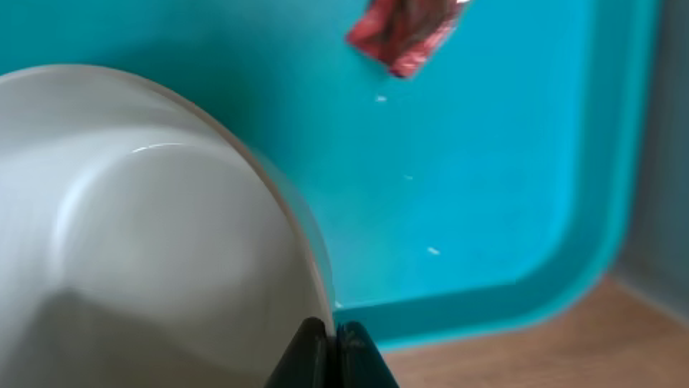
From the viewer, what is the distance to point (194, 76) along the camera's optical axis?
6.40 inches

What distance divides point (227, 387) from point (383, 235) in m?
0.09

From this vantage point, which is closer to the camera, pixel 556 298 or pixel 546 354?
pixel 556 298

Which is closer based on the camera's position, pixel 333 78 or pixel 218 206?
pixel 218 206

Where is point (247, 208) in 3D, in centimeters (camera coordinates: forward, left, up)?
(13.9, 2.9, -0.4)

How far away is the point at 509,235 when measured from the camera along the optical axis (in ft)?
0.69

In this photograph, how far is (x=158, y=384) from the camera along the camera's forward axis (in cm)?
13.9

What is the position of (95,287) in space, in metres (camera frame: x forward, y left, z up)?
(0.140, 0.076, -0.028)

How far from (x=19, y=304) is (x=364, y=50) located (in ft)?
0.44

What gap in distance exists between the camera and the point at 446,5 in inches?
5.52

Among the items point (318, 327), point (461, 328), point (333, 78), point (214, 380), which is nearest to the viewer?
point (318, 327)

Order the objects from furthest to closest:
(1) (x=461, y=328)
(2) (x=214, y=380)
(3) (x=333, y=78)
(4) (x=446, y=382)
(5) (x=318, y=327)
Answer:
(4) (x=446, y=382)
(1) (x=461, y=328)
(3) (x=333, y=78)
(2) (x=214, y=380)
(5) (x=318, y=327)

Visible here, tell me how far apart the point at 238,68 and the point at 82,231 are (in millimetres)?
75

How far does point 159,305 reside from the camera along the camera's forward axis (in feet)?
0.46

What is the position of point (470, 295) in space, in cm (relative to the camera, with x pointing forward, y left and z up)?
(21.2, -5.7, -4.6)

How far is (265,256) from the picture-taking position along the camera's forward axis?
138mm

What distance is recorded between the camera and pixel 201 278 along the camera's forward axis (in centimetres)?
13.9

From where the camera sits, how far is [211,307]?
139 mm

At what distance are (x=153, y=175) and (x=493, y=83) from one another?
0.429ft

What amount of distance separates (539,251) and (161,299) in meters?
0.16

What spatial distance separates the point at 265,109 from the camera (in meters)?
0.17

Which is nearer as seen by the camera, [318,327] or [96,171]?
[318,327]

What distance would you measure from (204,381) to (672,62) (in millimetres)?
200
